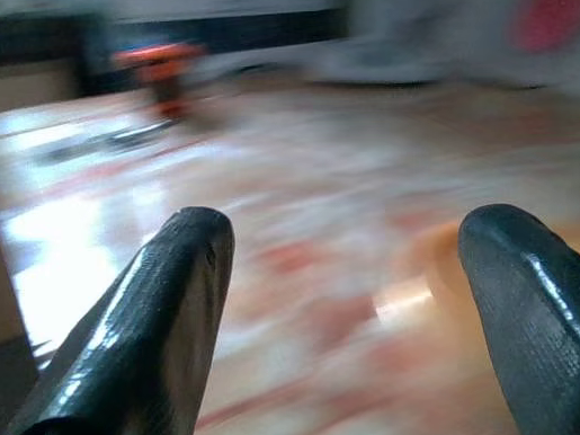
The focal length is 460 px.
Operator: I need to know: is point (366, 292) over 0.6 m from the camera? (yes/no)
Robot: No.
